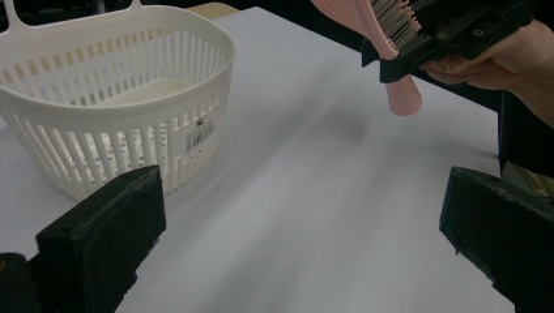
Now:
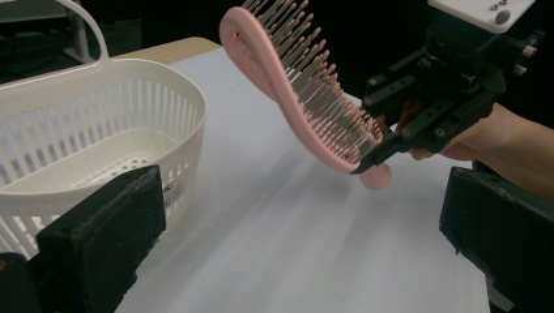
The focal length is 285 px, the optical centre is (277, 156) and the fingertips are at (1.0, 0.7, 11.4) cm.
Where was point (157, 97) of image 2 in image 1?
[185, 46]
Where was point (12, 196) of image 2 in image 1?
[55, 108]
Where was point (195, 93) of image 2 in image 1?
[222, 37]
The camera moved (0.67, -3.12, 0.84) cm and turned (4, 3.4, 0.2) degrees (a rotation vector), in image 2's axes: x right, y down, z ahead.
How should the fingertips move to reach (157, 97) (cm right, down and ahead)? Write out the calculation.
Match in image 1: (185, 46)
Lens distortion: small
With the camera's turn undone = (185, 46) rotated by (-4, -3.4, -0.2) degrees = (168, 67)
Parallax in y = 67 - 97 = -30 px
Pixels from centre = 67 - 156 = -89 px
Depth = (focal length · move down - pixels from centre · move ahead) / parallax = (285 · (-3.12) - (-89) · 0.84) / (-30) = (-889.2 - (-74.76)) / (-30) = -814.44 / (-30) = 27.1 cm
Right of the camera = (x - centre x) · depth / focal length = (157 - 277) · 27.1 / 285 = -11.4 cm
Down from the camera = (y - centre y) · depth / focal length = (97 - 156) · 27.1 / 285 = -5.6 cm
From the fingertips = (right, down, depth) - fingertips = (-11.4, -5.6, 27.1) - (1.0, 0.7, 11.4) = (-12.4, -6.3, 15.7) cm
If I closed now, would that point be between the fingertips? no
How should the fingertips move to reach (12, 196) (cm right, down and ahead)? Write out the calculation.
Match in image 1: (55, 108)
Lens distortion: small
With the camera's turn undone = (55, 108) rotated by (-4, -3.4, -0.2) degrees = (29, 127)
Parallax in y = 127 - 196 = -69 px
Pixels from centre = 127 - 156 = -29 px
Depth = (focal length · move down - pixels from centre · move ahead) / parallax = (285 · (-3.12) - (-29) · 0.84) / (-69) = (-889.2 - (-24.36)) / (-69) = -864.84 / (-69) = 12.5 cm
Right of the camera ≈ -11.8 cm
Down from the camera ≈ 1.8 cm
From the fingertips = (right, down, depth) - fingertips = (-11.8, 1.8, 12.5) - (1.0, 0.7, 11.4) = (-12.8, 1.1, 1.1) cm
If I closed now, would that point be between the fingertips? no
